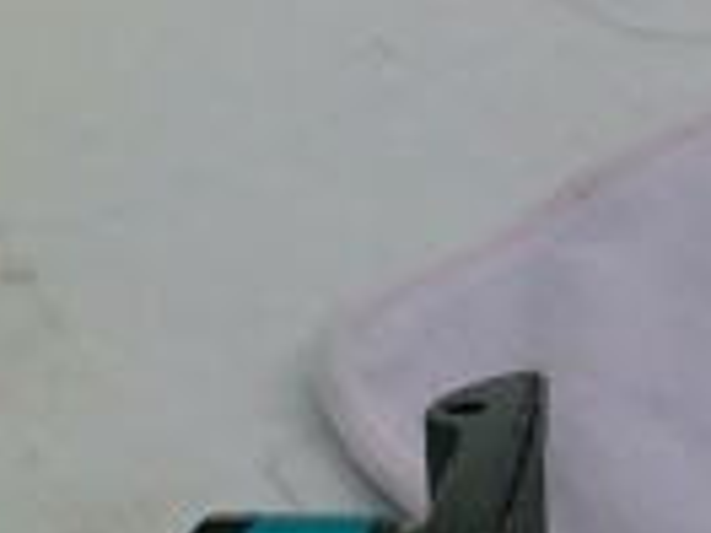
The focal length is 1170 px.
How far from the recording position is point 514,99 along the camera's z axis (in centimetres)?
23.3

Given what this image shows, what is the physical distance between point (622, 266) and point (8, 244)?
100mm

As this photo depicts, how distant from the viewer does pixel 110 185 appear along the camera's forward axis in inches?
8.51

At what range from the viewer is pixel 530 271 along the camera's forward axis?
201mm

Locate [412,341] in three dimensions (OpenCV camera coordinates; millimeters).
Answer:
(9, 12, 191)

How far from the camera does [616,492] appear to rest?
0.559ft

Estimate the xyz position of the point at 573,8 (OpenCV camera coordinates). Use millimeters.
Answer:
(47, -55, 253)

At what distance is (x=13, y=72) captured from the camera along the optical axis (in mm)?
237

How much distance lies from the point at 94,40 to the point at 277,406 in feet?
0.31

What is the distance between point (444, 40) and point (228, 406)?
0.10 meters

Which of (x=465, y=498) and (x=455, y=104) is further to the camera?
(x=455, y=104)

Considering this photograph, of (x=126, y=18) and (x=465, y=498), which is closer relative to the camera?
(x=465, y=498)

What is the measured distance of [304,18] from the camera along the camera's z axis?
0.817 feet

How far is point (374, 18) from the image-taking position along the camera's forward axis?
9.78 inches

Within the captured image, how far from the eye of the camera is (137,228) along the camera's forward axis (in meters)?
0.21

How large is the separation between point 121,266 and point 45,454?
3.7 centimetres

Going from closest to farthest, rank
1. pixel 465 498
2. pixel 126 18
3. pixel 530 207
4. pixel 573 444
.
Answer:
pixel 465 498 → pixel 573 444 → pixel 530 207 → pixel 126 18

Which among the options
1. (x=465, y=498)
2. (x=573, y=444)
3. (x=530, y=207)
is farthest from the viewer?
(x=530, y=207)

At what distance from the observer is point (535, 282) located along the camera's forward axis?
20.0 centimetres

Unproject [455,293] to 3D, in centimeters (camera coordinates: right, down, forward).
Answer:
(1.7, 0.4, 19.8)

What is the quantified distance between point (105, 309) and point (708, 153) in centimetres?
11.2

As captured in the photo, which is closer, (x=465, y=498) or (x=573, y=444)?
(x=465, y=498)
